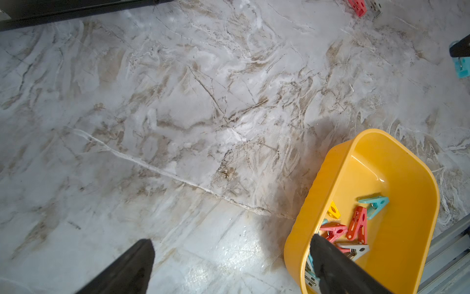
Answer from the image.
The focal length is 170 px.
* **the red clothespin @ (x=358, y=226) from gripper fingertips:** 0.28 m.
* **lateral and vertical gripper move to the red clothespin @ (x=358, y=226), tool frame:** 0.21 m to the right, then 0.13 m down.
